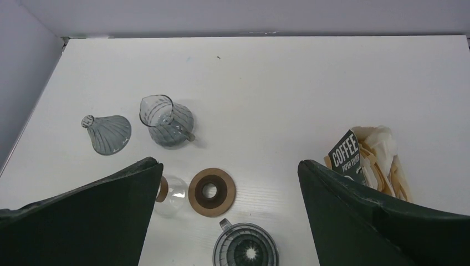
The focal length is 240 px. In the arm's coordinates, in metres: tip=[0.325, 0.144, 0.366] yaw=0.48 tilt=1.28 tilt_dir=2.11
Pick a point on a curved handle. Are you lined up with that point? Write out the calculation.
Curved handle: at (225, 224)
Going straight down, the gripper lands at: (265, 210)
Gap right in the picture ≈ -0.064 m
Gap up in the picture ≈ -0.028 m
Picture right, in the arm's axes = (cos(yaw), sin(yaw)) = (cos(0.48), sin(0.48)) = (0.887, 0.462)
Picture up, in the arm's axes = (-sin(yaw), cos(yaw)) = (-0.462, 0.887)
Move = gap right × picture right + gap up × picture up = -0.064 × (0.887, 0.462) + (-0.028) × (-0.462, 0.887) = (-0.044, -0.054) m
Goal = tip + move = (0.325, 0.144) + (-0.044, -0.054) = (0.281, 0.090) m
Length of the move = √((-0.044)² + (-0.054)²) = 0.070 m
Lined up (within 0.02 m)? 0.070 ≥ 0.02, so no
